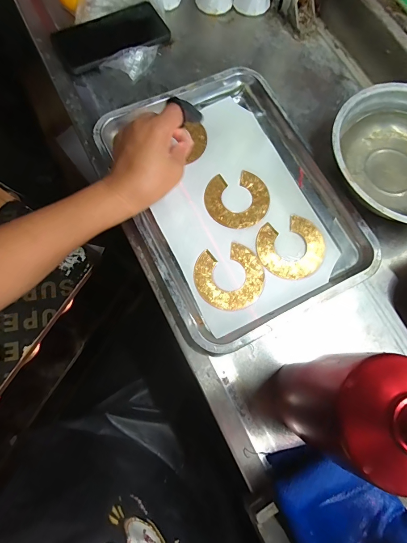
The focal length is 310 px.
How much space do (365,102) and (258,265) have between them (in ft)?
0.87

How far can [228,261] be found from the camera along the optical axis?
38.6cm

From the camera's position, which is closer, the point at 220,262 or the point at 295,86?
the point at 220,262

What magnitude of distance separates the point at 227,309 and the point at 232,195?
0.15 meters

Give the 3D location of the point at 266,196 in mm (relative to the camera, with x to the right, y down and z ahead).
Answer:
(83, -99, 411)

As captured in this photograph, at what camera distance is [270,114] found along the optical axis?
17.42 inches

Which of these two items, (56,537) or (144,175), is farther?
(144,175)

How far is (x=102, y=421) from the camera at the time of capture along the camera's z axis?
0.41 m

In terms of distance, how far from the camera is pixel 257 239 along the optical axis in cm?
39.4

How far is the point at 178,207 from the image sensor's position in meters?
0.40

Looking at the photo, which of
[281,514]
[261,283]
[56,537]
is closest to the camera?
[56,537]

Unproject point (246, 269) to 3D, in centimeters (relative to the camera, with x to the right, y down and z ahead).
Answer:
(5.3, -0.2, 38.4)

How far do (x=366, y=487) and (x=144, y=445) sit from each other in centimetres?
27.1

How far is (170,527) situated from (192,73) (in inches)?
22.85

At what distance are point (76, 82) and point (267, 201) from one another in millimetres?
322

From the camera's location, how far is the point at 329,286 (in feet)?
1.21

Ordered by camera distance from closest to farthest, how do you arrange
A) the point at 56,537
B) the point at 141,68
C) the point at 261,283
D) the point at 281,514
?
1. the point at 56,537
2. the point at 281,514
3. the point at 261,283
4. the point at 141,68

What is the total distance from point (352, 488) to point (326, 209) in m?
0.31

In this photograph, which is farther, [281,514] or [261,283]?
[261,283]

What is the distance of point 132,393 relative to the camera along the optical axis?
458mm

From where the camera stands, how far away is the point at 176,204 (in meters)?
0.40

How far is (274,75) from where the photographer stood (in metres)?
0.48

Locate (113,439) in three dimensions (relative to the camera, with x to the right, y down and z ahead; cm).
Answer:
(-11.1, 20.9, 38.6)
